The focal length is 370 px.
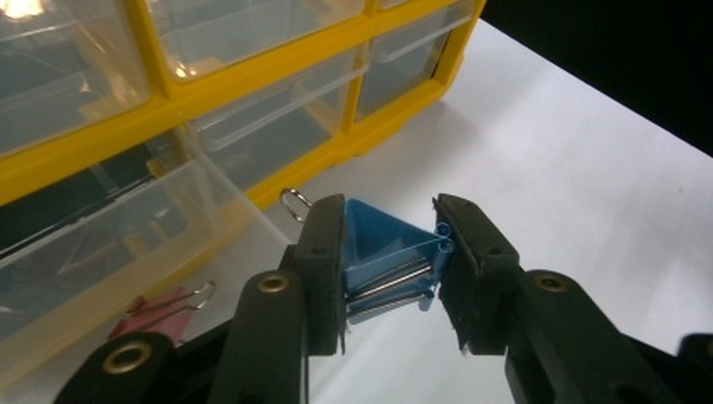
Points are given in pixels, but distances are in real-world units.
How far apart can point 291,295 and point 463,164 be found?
11.07 inches

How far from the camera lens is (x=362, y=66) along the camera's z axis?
220 millimetres

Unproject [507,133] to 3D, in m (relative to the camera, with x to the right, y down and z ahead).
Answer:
(0.147, -0.067, 0.355)

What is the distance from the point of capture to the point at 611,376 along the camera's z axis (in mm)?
49

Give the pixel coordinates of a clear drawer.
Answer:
(126, 244)

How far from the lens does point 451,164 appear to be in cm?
32.0

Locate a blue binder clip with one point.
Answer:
(382, 253)

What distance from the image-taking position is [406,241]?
3.91 inches

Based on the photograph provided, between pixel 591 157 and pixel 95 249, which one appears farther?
pixel 591 157

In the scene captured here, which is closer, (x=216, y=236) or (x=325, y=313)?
(x=325, y=313)

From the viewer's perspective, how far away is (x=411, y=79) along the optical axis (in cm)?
31.5

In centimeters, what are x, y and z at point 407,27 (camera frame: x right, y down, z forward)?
(3.3, -11.3, 23.6)

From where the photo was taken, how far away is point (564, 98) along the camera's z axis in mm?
404

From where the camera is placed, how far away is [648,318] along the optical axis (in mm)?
266

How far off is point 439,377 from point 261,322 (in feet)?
0.630

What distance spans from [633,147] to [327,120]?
12.93 inches

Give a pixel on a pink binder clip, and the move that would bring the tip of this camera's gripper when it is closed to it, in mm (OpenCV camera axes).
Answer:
(157, 310), offset (-124, 54, 94)

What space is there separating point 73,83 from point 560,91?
0.443m

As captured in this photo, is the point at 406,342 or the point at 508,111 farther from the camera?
the point at 508,111

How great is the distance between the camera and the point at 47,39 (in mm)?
112
